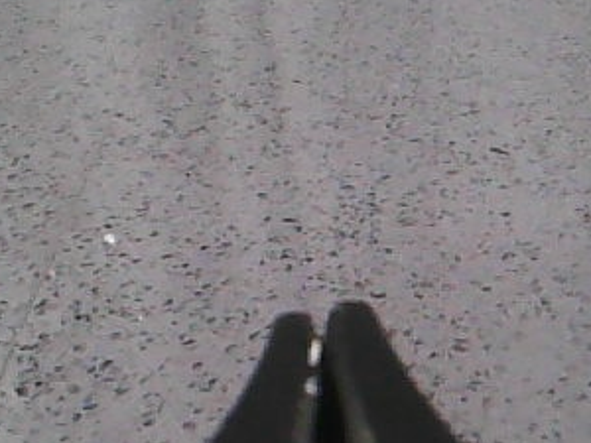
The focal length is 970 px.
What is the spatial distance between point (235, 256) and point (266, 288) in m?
0.015

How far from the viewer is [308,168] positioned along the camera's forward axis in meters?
0.285

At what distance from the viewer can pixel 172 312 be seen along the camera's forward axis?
23.5 centimetres

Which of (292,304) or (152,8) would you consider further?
(152,8)

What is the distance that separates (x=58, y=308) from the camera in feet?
0.779

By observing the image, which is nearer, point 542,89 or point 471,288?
point 471,288

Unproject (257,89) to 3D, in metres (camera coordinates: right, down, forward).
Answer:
(-0.013, -0.045, 0.327)

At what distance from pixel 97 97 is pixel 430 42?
12.3cm

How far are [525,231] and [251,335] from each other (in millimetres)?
80

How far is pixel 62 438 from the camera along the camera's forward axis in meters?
0.205

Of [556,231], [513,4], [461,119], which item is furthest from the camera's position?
[513,4]

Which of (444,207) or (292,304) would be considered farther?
(444,207)

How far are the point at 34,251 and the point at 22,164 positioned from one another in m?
0.045

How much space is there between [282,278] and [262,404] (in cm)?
15.2

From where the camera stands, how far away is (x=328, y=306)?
235 millimetres

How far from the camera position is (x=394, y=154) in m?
0.290

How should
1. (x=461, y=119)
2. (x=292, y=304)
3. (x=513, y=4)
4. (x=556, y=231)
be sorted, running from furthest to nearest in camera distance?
(x=513, y=4)
(x=461, y=119)
(x=556, y=231)
(x=292, y=304)

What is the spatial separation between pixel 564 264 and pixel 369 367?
159 millimetres

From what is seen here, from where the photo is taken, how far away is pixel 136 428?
206mm

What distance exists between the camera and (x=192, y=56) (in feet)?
1.149

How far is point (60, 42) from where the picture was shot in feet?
1.188

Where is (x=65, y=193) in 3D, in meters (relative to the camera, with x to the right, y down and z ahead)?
(-0.065, -0.008, 0.277)

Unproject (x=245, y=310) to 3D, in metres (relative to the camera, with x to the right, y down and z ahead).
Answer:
(-0.012, 0.021, 0.235)
